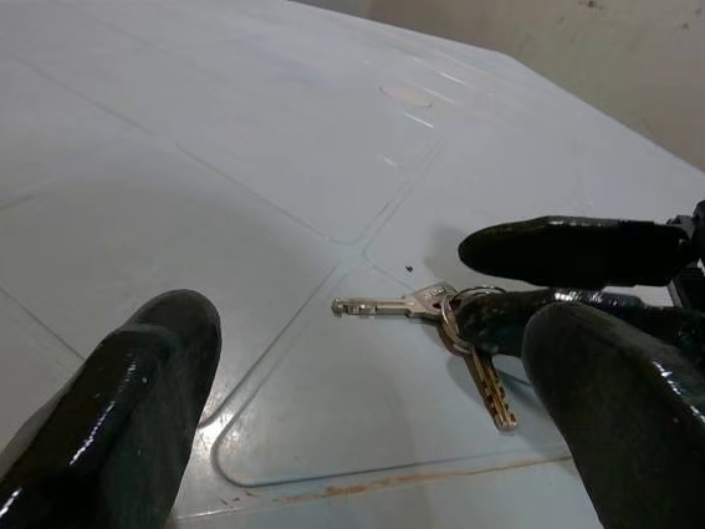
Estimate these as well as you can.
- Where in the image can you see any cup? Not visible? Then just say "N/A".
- N/A
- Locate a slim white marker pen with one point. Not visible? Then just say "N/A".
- N/A
